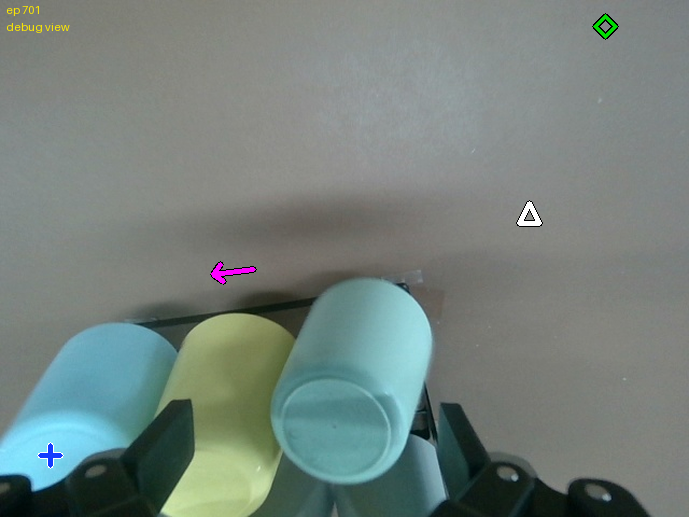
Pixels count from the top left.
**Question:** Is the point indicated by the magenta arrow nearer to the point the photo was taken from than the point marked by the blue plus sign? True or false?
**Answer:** false

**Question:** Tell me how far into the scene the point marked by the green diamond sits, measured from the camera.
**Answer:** 10.6 inches

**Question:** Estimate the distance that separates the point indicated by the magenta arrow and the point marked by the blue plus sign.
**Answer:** 6.4 inches

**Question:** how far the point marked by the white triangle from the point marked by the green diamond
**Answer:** 5.0 inches

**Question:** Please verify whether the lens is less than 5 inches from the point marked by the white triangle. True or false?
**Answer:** false

